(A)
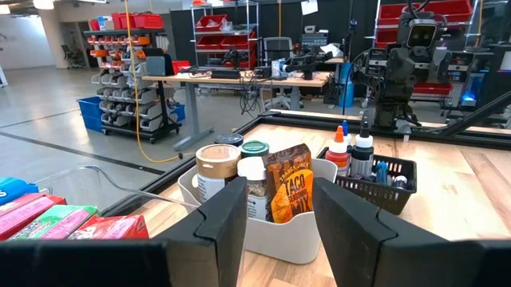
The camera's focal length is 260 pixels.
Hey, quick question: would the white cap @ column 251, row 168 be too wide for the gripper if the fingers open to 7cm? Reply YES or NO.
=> NO
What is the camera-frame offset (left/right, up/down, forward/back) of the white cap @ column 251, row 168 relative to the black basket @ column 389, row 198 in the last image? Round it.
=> 20cm to the left, 5cm up, 7cm back
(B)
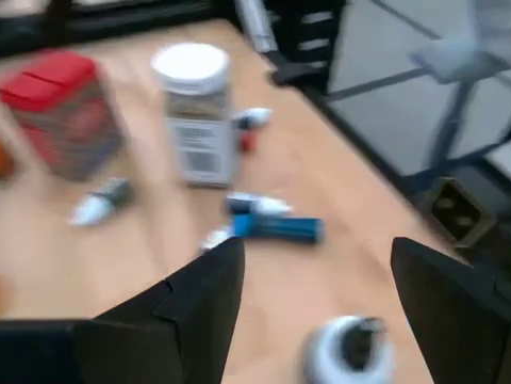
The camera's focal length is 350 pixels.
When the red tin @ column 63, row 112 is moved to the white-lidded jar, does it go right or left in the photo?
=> right
